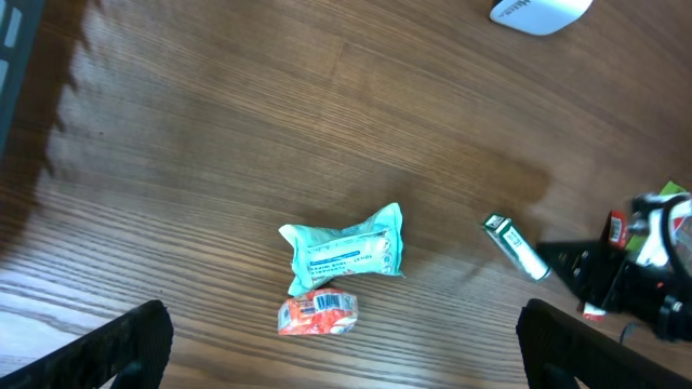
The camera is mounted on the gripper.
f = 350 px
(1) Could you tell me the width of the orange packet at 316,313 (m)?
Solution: 0.039 m
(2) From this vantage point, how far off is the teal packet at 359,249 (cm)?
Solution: 33.6 cm
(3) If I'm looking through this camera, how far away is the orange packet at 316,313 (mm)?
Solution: 328 mm
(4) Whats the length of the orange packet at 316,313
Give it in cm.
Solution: 7.4 cm
